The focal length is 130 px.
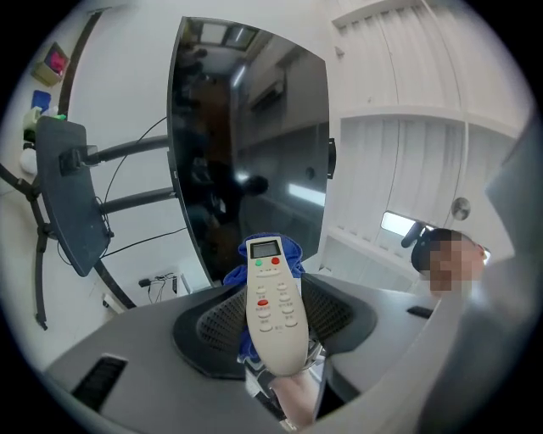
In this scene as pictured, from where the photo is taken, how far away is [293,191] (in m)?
0.602

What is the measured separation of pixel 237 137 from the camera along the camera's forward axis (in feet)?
1.276

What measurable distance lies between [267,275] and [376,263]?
211.0cm

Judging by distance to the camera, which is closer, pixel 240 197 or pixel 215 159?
pixel 215 159

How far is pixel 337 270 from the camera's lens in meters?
2.144

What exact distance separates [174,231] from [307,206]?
3.065 ft

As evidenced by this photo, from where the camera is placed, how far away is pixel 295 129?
19.12 inches

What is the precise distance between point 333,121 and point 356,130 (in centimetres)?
32.5

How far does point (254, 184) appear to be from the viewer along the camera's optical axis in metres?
0.485

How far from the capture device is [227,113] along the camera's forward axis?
0.342m

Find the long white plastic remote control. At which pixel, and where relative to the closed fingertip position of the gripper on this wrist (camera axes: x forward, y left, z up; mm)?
[274,304], offset (-29, 7, -11)

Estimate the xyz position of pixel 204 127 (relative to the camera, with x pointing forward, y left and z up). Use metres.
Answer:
(0.324, 0.212, 0.274)

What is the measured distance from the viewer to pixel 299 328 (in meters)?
0.065

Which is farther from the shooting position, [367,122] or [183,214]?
[367,122]

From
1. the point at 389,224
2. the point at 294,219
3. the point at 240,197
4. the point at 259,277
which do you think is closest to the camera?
the point at 259,277

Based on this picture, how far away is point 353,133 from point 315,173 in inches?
50.57

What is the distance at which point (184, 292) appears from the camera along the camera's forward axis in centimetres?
75.8

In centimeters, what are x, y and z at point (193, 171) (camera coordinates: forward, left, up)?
(35.4, 24.7, 13.8)
